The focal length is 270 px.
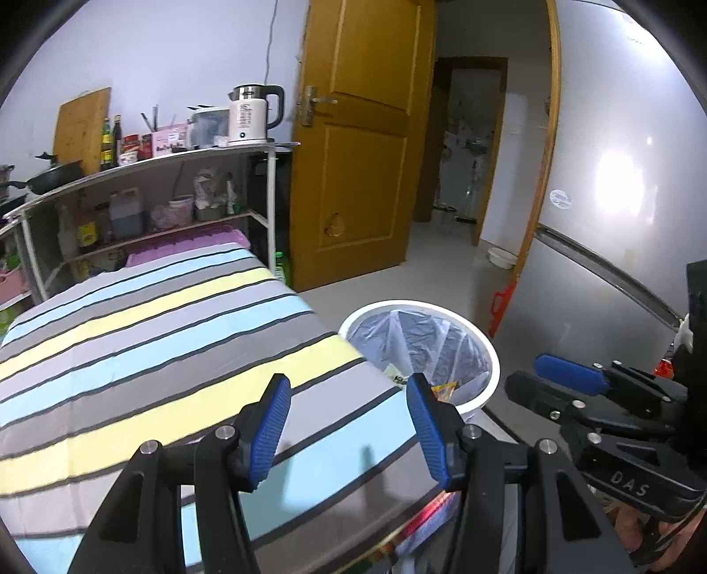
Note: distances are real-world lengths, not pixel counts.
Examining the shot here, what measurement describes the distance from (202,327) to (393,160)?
134.9 centimetres

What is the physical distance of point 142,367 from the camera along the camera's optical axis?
0.753 feet

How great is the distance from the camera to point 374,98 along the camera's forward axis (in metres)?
1.001

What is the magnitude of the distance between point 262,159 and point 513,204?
6.826 ft

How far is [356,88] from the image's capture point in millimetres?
925

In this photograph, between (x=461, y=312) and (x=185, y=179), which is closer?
(x=185, y=179)

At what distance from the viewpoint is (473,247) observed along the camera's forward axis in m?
2.363

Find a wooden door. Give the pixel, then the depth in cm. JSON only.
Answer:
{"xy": [363, 176], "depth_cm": 122.5}

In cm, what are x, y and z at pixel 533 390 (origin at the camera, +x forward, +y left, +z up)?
(11.5, -9.7, -4.4)

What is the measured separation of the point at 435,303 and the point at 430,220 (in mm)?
1890

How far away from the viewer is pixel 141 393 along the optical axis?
0.202 metres

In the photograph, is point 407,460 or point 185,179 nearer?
point 407,460

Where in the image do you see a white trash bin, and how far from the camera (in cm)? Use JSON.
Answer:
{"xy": [420, 304], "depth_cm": 47.3}

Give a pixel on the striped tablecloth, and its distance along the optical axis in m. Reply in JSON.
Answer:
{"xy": [154, 331], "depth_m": 0.278}

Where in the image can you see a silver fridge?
(619, 264)

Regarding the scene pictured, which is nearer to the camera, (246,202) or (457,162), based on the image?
(246,202)

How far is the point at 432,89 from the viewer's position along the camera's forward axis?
2.017 metres

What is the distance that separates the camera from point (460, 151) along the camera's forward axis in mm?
2853

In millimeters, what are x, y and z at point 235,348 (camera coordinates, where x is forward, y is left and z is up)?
(277, 126, -45)

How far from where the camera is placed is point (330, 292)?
139.4cm

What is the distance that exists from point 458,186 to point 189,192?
126.69 inches
